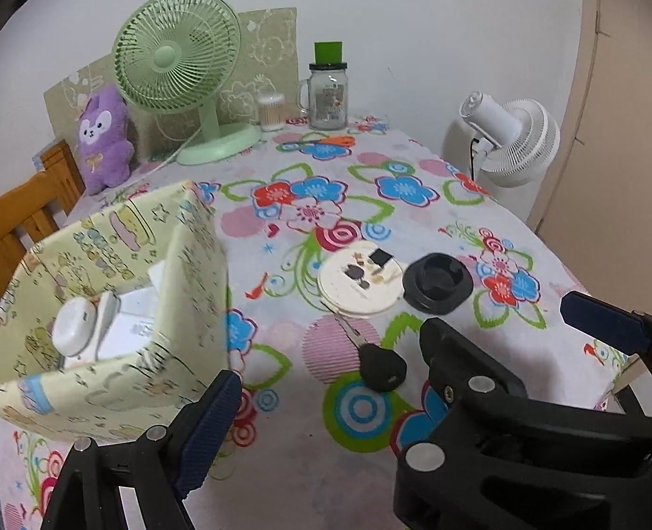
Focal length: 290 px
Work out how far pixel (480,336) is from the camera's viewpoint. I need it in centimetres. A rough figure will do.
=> Approximately 20 centimetres.
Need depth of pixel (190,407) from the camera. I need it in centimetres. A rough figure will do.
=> Approximately 8 centimetres.
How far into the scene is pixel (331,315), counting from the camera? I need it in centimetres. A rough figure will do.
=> Approximately 22 centimetres.
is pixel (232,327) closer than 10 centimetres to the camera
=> No.
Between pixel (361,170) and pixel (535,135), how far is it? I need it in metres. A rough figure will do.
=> Approximately 0.52 metres.
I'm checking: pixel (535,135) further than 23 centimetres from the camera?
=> Yes.
